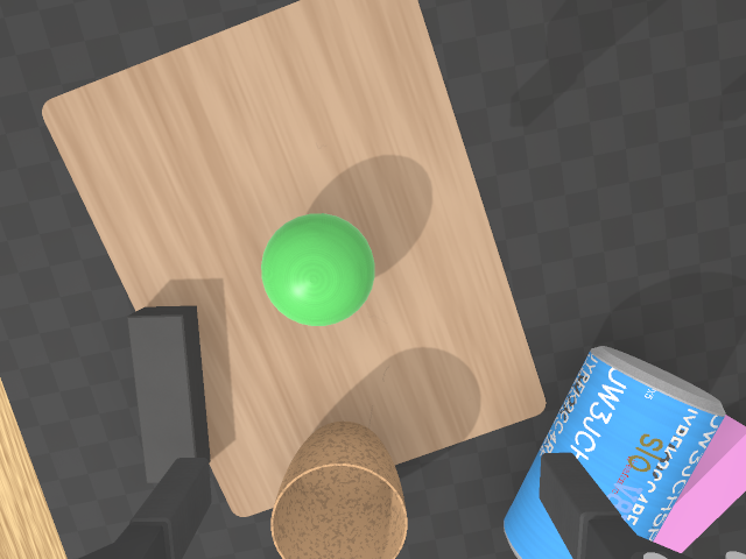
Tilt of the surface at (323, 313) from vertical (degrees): 49
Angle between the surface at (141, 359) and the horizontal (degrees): 0
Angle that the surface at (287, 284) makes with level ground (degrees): 26
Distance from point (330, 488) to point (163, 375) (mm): 120
